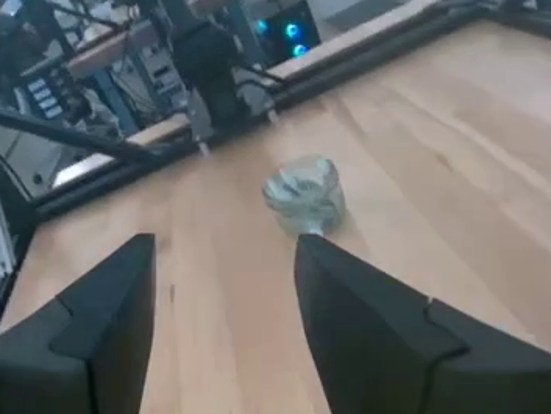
Please compare point (14, 69) and point (392, 317) and say which is nearer to the camera.
Answer: point (392, 317)
How far is point (331, 258) from where the picture was taken (cm)? Roughly is fine. Number only.
Answer: 9
Next: depth of point (153, 285) minus depth of point (24, 335). (in cm) Roughly is fine. Number only.
Answer: 3
What's the range from the camera to point (536, 17) (cm)? Roughly is fine. Number only.
Answer: 63
What depth would a depth sensor at the camera report for point (3, 255) (cm)? Roughly is fine. Number only.
Answer: 63
